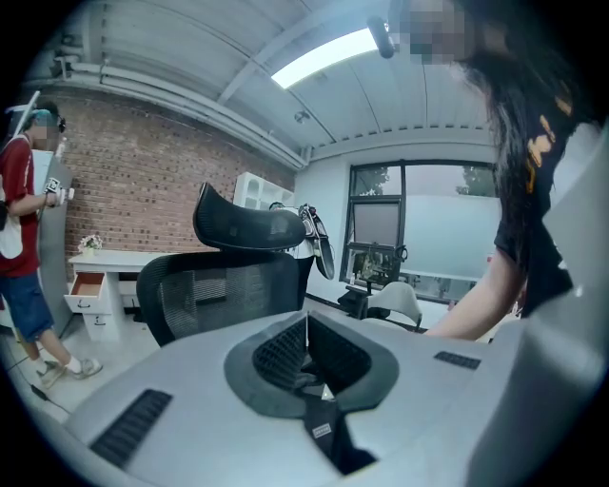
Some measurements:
depth reading for pixel (411, 234): 73.1 inches
farther target (pixel (373, 278), pixel (245, 282)): Pixel (373, 278)
pixel (245, 282) → pixel (274, 305) length: 5.8 inches
shallower of pixel (217, 204) and pixel (199, 211): Pixel (199, 211)
camera depth of pixel (274, 305): 18.8 inches
